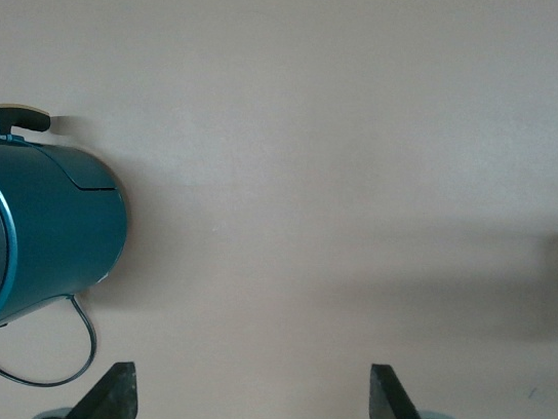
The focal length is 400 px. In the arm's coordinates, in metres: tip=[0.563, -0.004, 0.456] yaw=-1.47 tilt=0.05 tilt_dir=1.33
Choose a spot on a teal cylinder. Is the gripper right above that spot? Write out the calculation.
Teal cylinder: at (24, 239)
Going straight down, the gripper lands at: (286, 258)
Offset right in the picture ≈ -0.250 m
Offset up in the picture ≈ 0.049 m
Picture right, in the arm's axes = (cos(yaw), sin(yaw)) = (cos(-1.47), sin(-1.47)) = (0.101, -0.995)
Picture up, in the arm's axes = (-sin(yaw), cos(yaw)) = (0.995, 0.101)
Move = offset right × picture right + offset up × picture up = -0.250 × (0.101, -0.995) + 0.049 × (0.995, 0.101) = (0.024, 0.254) m
New position = tip + move = (0.563, -0.004) + (0.024, 0.254) = (0.587, 0.250) m
Distance to move = √(0.024² + 0.254²) = 0.255 m
Lined up (within 0.02 m)? 0.255 ≥ 0.02, so no
